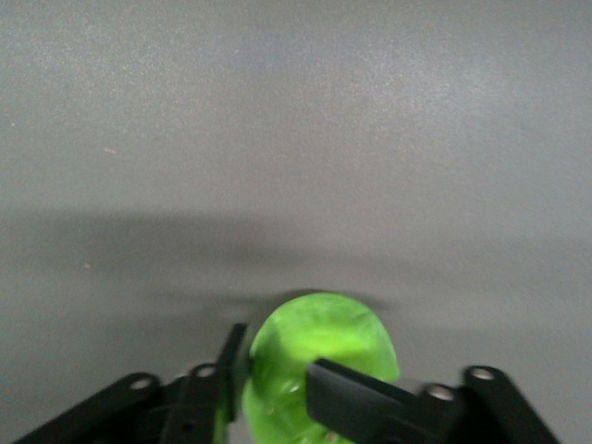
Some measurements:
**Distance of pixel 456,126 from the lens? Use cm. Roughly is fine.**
About 18cm

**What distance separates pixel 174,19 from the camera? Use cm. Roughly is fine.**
About 17cm

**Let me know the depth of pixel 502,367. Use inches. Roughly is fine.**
About 8in

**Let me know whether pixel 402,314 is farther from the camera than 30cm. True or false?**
False

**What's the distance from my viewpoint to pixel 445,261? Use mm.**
About 192mm

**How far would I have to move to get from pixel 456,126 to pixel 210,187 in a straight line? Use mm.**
About 129mm

